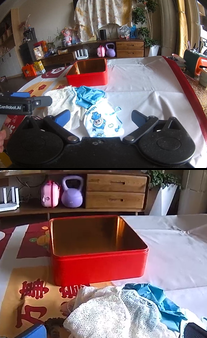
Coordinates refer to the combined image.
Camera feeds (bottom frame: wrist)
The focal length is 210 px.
Tell me the distance from the viewpoint to the point at (114, 325). Use centimeters. Don't use digits.
Twenty-one centimetres
How far into the scene is the wooden sideboard at (60, 197), counting from the camera (centimeters)? Don't use digits.
One hundred seventy-one centimetres
Depth of the point at (142, 179) from the viewer (centimeters)? Don't use digits.
One hundred sixty-five centimetres
The point at (137, 238): more than 20 centimetres from the lens or not? True or false?
True
In the actual world, the wooden sideboard at (60, 197) is how far from the point at (142, 179) (centimeters)? Don't use digits.
Sixty-eight centimetres
what is distance of the point at (205, 270) to the camera
Use centimeters. Don't use digits.
Forty-five centimetres
Am I right that the point at (10, 316) is closer to the camera than the point at (0, 192), or not? True or false?
True
The point at (205, 270) and the point at (114, 325): distance (centimeters)? Don't use digits.
Thirty-three centimetres
